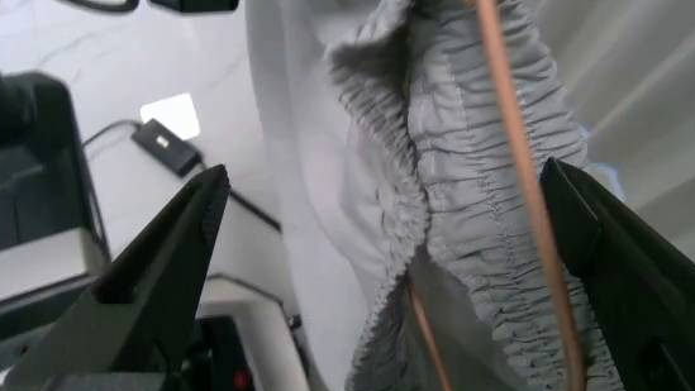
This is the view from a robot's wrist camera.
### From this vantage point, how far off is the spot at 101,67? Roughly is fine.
54 inches.

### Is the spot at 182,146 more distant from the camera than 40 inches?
Yes.

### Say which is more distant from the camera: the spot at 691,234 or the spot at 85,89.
The spot at 85,89.

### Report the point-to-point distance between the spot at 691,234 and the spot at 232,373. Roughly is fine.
47 inches.

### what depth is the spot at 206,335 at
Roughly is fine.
36 inches.

